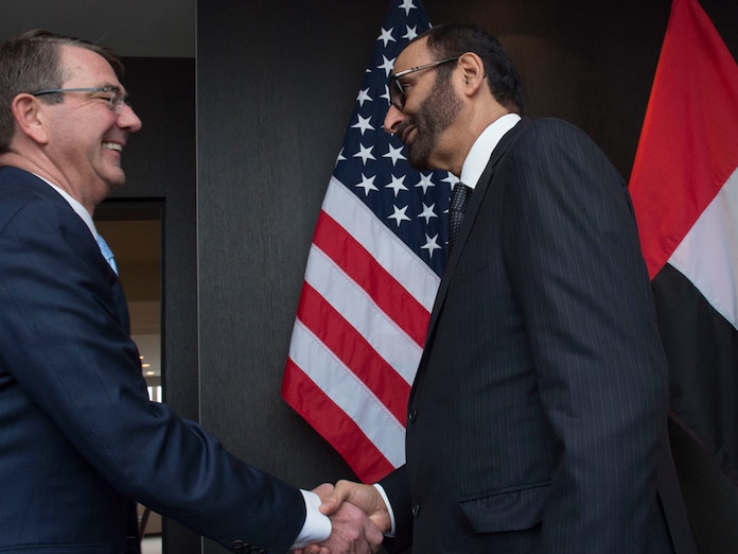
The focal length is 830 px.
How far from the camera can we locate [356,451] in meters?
2.55

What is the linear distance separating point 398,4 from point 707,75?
1.11 meters

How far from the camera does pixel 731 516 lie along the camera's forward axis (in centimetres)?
301

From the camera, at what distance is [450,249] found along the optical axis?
1.64 m

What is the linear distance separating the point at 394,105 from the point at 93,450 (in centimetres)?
109

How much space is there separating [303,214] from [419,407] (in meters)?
1.54

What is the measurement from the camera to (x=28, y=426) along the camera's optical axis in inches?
50.0

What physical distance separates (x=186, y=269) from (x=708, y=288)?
6.73 feet

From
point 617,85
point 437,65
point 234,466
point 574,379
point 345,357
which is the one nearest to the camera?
point 574,379

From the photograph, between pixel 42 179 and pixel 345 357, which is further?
pixel 345 357

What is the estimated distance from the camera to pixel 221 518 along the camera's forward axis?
1.39 m

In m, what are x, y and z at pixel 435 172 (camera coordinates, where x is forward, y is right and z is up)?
(2.72, 0.22, 0.35)

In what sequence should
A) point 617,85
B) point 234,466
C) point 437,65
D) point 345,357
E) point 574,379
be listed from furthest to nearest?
point 617,85 → point 345,357 → point 437,65 → point 234,466 → point 574,379

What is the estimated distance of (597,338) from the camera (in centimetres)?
115

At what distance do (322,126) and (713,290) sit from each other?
144 centimetres

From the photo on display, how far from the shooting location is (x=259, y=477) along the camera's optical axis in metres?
1.50

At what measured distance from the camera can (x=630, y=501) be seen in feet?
3.66

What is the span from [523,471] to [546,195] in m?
0.41

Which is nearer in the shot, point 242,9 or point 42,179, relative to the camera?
point 42,179

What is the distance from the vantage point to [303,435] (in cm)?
277

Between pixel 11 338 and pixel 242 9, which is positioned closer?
pixel 11 338

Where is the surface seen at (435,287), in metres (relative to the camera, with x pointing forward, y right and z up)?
(2.67, 0.21, -0.03)

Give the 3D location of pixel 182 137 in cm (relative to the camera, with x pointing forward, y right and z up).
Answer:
(366, -83, 62)
